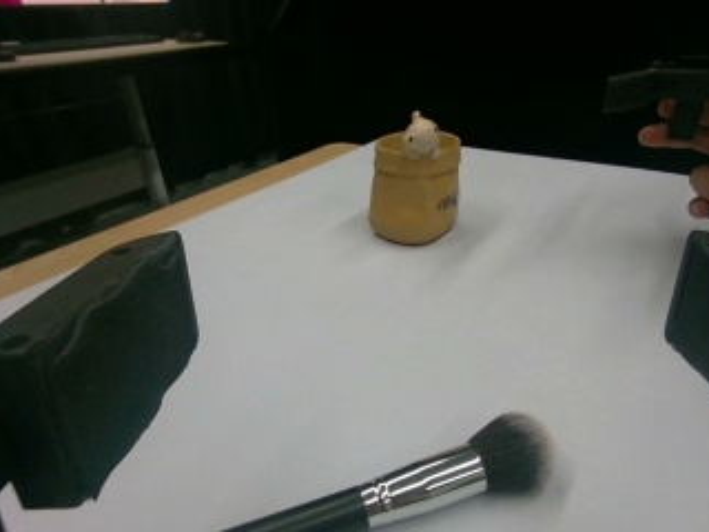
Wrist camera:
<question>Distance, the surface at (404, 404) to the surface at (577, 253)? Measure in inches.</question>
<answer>8.6 inches</answer>
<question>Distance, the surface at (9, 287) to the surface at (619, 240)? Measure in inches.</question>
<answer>20.2 inches</answer>
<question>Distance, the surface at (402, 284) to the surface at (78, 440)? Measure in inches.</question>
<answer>12.0 inches</answer>
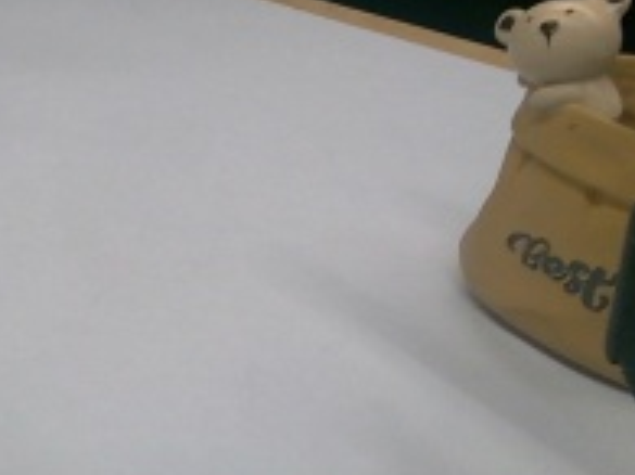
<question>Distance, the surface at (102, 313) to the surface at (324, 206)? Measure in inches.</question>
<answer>4.4 inches</answer>
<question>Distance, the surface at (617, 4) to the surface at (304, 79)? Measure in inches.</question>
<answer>9.9 inches</answer>
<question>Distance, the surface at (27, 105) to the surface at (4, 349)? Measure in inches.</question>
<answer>8.0 inches</answer>
